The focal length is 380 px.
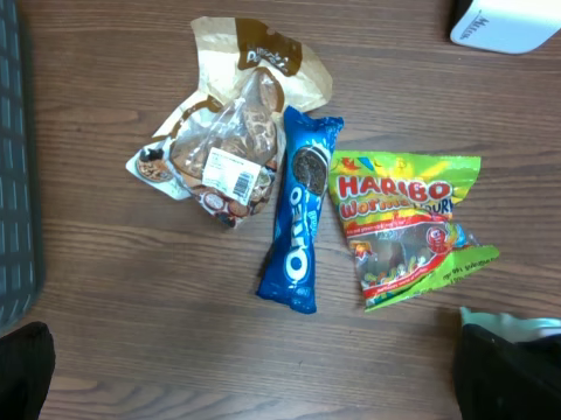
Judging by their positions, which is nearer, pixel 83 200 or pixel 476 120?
pixel 83 200

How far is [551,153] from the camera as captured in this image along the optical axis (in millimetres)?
421

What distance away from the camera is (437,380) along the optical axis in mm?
401

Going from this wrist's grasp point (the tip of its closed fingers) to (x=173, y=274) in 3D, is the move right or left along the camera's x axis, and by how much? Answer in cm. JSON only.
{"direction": "left", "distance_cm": 10.3}

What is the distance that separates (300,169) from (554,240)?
27.9 centimetres

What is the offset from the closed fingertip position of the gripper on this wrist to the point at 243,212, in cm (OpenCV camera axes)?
(-2.6, -3.1, 25.6)

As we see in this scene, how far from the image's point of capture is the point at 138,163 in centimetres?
37.6

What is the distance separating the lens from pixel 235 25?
0.37m

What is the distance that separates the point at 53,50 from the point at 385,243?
40.4 cm

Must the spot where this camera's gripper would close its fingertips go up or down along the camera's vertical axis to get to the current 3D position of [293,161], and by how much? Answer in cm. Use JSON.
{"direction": "up", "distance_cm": 8.0}

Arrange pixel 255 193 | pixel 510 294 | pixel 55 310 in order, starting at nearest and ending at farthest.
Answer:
pixel 255 193 < pixel 55 310 < pixel 510 294

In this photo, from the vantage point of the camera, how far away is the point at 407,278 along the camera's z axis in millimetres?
377

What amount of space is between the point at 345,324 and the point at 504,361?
33.1cm

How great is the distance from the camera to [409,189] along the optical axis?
0.39 m

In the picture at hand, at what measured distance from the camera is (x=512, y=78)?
42.3 cm

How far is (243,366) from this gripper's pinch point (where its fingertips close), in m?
0.32

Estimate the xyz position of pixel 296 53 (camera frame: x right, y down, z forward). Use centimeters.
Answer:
(1.4, -14.4, 34.9)

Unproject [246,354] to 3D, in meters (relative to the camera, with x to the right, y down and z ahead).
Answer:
(-0.036, 0.149, 0.389)

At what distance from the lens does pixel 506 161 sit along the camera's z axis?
0.42 m

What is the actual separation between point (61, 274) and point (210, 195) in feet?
0.61

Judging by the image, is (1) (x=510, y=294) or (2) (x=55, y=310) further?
(1) (x=510, y=294)

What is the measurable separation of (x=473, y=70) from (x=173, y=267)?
1.249ft

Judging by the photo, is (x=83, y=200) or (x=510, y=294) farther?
(x=510, y=294)

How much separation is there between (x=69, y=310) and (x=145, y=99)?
23.7 cm

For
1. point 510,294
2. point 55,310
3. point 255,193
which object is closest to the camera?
point 255,193

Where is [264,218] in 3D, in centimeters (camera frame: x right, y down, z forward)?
(-1.7, 0.9, 39.6)

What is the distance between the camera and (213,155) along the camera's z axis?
34.4 cm
